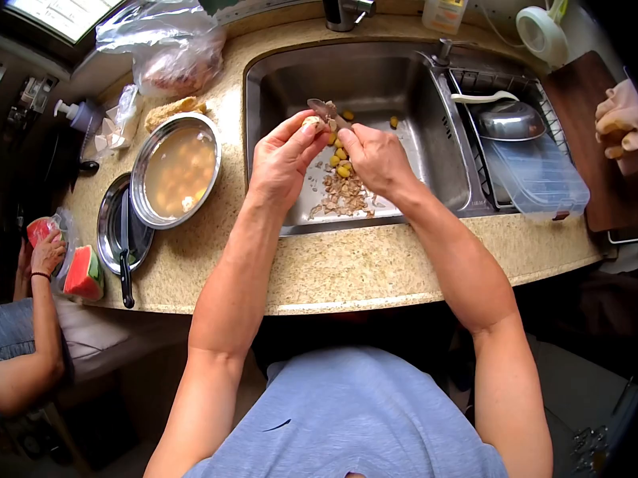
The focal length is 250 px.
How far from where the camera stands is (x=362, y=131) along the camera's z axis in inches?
11.80

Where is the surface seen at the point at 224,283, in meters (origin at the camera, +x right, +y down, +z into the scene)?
(-0.116, 0.056, 0.287)

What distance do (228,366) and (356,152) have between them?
12.84 inches

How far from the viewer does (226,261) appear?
293 mm

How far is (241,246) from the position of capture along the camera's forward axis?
0.294m

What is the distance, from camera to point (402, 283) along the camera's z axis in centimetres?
32.9

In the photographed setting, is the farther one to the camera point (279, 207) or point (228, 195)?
point (228, 195)

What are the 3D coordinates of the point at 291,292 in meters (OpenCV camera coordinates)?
(-0.039, 0.076, 0.348)

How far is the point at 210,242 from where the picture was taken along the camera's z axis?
14.49 inches

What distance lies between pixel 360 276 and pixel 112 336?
2.231 feet

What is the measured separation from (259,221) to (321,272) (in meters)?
0.113

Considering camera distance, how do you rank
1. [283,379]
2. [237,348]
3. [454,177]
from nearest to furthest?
[237,348], [283,379], [454,177]

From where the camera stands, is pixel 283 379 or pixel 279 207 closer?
pixel 279 207

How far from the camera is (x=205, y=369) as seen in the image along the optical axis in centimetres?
24.6

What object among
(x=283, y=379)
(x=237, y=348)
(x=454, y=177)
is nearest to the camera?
(x=237, y=348)

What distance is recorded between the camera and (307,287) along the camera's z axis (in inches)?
13.56

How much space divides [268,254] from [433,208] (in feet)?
0.711

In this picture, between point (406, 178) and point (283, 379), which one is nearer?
point (406, 178)

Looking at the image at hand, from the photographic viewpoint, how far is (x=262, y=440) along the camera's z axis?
187mm

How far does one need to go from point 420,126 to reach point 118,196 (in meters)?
0.721

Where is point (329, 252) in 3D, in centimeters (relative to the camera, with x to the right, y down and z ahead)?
(1.5, 1.9, 34.5)

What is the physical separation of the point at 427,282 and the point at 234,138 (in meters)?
0.379

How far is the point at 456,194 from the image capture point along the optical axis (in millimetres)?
411
